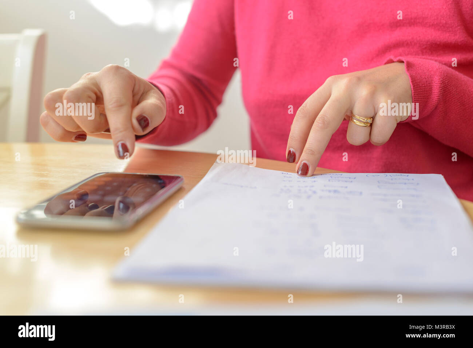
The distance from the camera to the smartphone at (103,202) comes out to 35 centimeters.
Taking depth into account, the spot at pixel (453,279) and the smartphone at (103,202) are 23 centimeters apart.
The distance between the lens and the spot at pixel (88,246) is 31 centimeters.
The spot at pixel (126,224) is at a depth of 32 centimeters.
